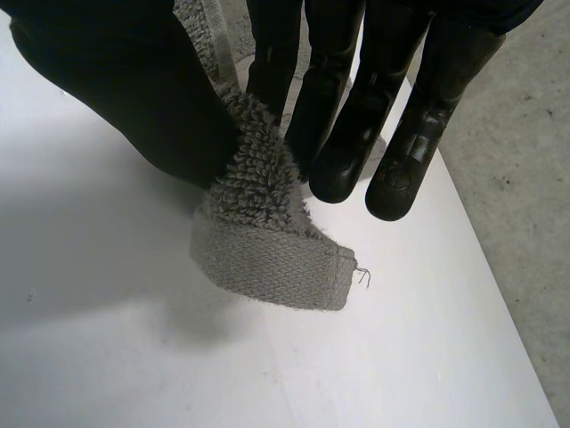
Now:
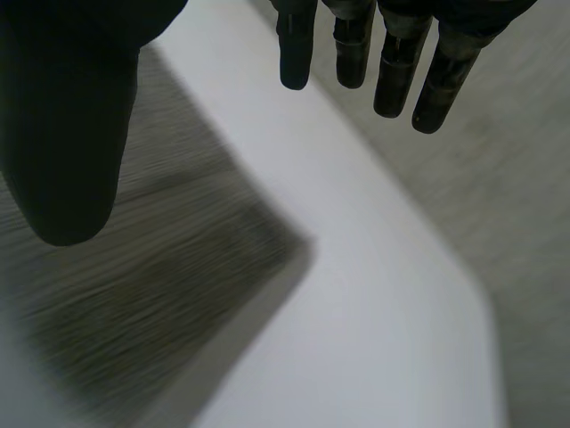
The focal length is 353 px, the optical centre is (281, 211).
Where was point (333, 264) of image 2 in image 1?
[449, 378]
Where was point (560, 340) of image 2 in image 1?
out of view
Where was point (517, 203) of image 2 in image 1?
out of view
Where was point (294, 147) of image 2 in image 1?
[430, 239]
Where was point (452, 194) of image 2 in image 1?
out of view
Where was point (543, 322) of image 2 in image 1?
out of view
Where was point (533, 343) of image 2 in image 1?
out of view
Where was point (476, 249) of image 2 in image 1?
out of view
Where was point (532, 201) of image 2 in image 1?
out of view
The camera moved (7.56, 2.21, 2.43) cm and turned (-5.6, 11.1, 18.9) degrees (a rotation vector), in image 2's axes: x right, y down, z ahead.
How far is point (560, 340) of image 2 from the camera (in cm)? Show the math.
In image 1: out of view, so can't triangulate
Depth by eye ≈ 58.9 cm
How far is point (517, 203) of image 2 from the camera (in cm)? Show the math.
In image 1: out of view, so can't triangulate
Depth by eye ≈ 55.5 cm
